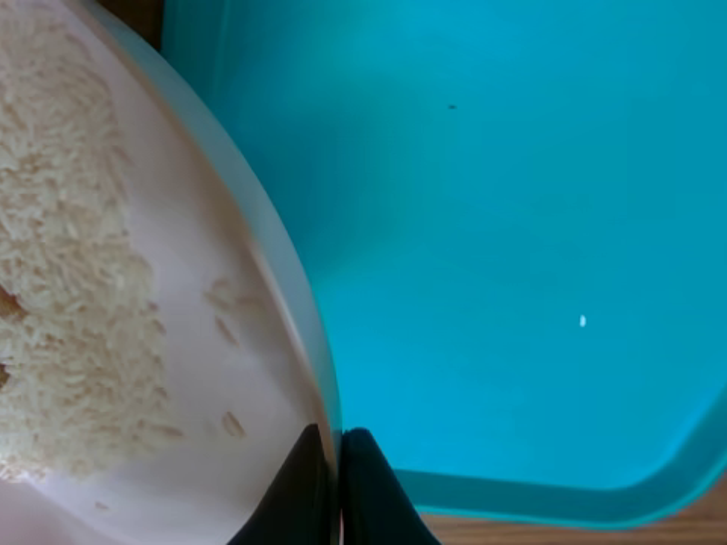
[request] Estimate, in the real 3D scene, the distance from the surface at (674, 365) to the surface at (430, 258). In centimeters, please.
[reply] Close to 14.4 cm.
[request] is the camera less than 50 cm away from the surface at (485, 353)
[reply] Yes.
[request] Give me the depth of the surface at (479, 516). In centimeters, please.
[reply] About 26.6 cm.
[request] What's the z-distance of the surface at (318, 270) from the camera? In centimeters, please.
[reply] Around 20.2 cm.
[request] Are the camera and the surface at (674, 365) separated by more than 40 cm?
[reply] No.
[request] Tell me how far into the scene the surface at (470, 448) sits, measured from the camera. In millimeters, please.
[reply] About 262 mm.
